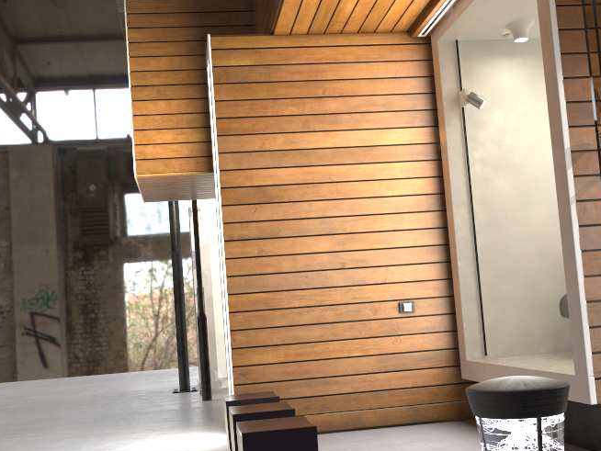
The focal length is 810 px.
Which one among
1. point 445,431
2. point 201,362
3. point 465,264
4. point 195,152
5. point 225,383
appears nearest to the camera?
point 445,431

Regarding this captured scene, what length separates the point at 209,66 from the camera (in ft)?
20.5

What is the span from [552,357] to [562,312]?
0.38 m

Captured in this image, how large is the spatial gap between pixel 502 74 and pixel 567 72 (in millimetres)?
1995

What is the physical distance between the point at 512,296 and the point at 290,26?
2639mm

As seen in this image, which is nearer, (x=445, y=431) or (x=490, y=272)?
(x=445, y=431)

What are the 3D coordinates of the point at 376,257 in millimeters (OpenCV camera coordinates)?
(581, 248, 6238)

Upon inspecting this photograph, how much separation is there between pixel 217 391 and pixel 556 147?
21.4ft

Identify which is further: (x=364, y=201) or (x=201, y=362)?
(x=201, y=362)

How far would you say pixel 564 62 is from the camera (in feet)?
14.5

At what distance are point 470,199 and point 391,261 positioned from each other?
76cm

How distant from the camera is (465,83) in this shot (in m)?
6.31

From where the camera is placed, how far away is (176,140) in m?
7.32

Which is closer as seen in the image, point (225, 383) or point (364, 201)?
point (364, 201)

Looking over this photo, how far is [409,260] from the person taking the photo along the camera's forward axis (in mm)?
6270

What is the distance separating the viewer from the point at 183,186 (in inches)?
314

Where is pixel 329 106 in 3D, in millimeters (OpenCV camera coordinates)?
(224, -924, 6327)

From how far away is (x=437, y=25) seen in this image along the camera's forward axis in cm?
621

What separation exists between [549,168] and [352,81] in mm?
1676

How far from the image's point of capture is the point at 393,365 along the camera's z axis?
616 cm

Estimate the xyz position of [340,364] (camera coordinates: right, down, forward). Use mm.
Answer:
(301, 1045, 6103)

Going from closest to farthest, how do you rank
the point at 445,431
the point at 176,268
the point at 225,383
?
the point at 445,431, the point at 225,383, the point at 176,268

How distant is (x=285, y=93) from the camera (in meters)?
6.29
